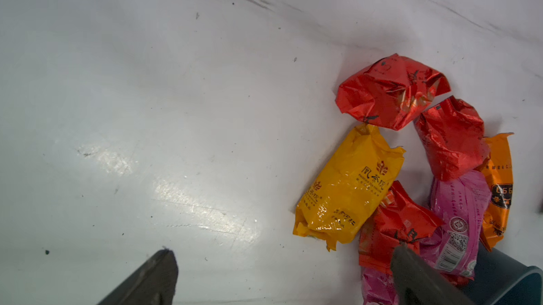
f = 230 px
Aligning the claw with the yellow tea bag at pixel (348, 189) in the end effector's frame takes 6.5 centimeters to the right and 4.3 centimeters down.
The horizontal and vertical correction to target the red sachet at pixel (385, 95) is 8.4 centimeters to the right and 3.0 centimeters up.
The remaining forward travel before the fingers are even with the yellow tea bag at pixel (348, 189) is 8.6 centimeters.
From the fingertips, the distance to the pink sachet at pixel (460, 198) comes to 24.7 centimeters.
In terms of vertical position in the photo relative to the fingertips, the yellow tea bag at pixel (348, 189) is further up.
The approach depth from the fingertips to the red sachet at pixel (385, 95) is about 9.7 centimeters.
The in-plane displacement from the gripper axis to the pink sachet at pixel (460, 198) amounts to 19.9 centimeters to the right and 8.5 centimeters down.
